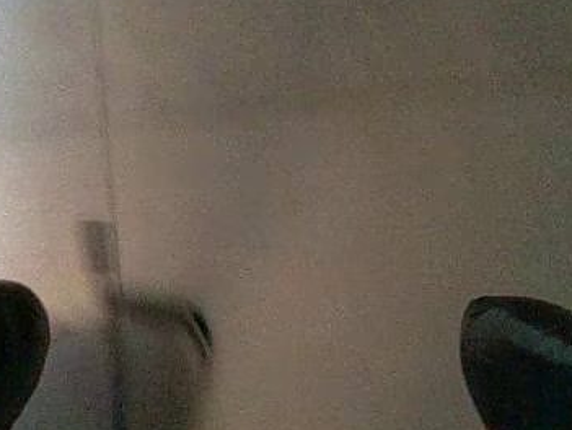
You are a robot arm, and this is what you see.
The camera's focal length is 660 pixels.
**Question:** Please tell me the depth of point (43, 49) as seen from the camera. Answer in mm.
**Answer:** Around 583 mm.

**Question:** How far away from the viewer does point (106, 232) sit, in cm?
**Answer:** Around 57.5 cm.

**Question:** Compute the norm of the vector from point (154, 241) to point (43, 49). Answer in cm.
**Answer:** Around 20.0 cm.

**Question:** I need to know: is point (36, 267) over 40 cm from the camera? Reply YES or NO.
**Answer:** YES.

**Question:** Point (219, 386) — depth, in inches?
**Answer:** Around 22.6 in.

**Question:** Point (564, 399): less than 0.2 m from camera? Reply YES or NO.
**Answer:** YES.

